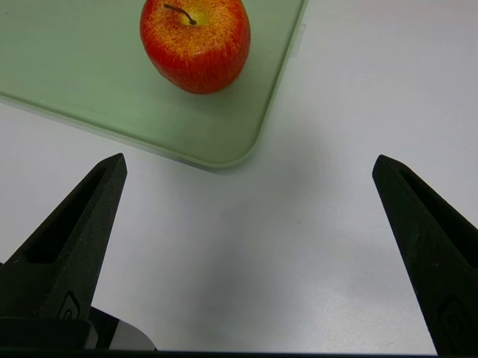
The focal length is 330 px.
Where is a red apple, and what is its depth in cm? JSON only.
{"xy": [196, 43], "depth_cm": 21.0}
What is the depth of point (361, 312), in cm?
23.4
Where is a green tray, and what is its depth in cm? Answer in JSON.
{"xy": [47, 73], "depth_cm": 31.0}
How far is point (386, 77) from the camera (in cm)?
25.3
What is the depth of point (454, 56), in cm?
24.6
